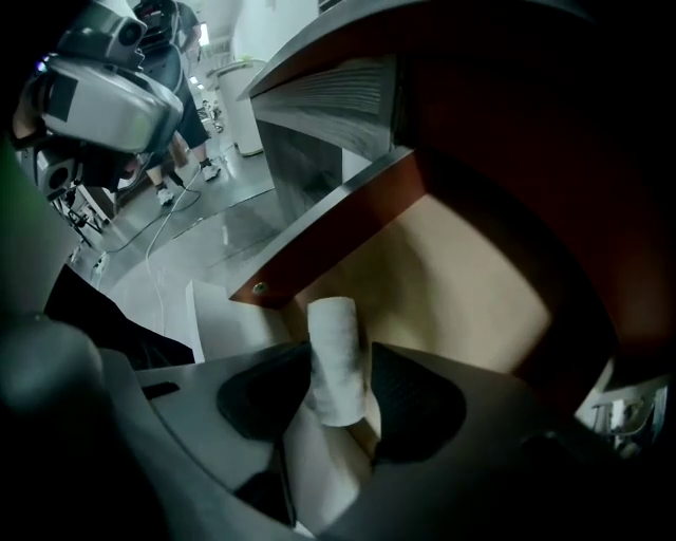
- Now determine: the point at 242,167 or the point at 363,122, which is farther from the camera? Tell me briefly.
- Farther: the point at 242,167
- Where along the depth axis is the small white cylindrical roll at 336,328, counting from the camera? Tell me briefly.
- 95 mm, roughly.
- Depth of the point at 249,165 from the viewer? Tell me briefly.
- Maybe 989 mm.
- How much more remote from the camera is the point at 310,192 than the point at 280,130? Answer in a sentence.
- That's about 276 mm.
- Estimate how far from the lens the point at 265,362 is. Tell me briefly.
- Roughly 61 mm from the viewpoint.
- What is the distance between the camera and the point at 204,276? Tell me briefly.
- Roughly 751 mm.
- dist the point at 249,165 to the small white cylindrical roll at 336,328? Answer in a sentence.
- I get 1390 mm.
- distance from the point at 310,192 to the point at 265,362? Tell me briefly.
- Close to 787 mm.
